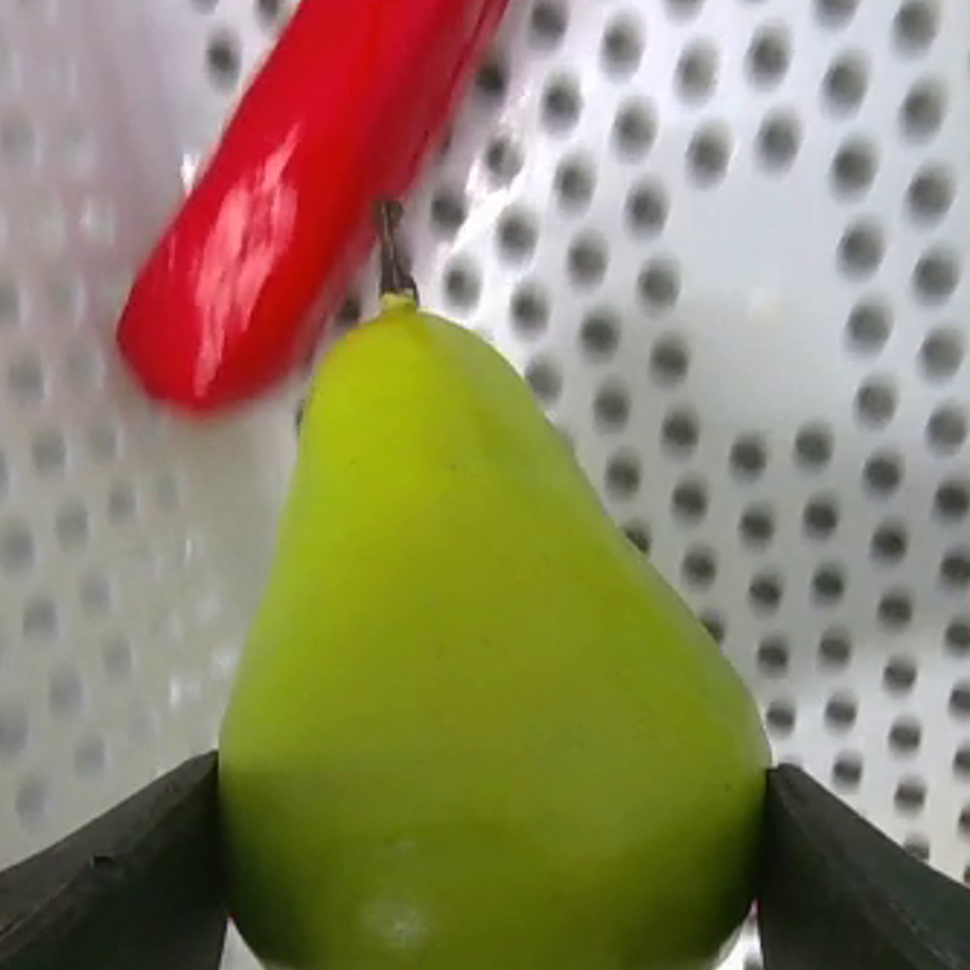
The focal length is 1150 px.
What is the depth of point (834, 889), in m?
0.105
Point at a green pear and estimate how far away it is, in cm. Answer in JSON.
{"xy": [493, 755], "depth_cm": 12.0}
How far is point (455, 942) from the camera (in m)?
0.118
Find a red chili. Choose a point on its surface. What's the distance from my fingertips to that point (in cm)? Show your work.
Where the fingertips would meet: at (491, 791), depth ~ 14.9 cm
Red chili: at (339, 123), depth ~ 16.0 cm
Forward = object depth - fingertip depth = 16.0 - 14.9 = 1.1 cm
Right of the fingertips ~ -2.2 cm
Down from the fingertips ~ -9.2 cm
Total distance = sqrt(forward**2 + right**2 + down**2) = sqrt(1.1**2 + (-2.2)**2 + (-9.2)**2) = 9.5 cm
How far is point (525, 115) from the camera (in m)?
0.178
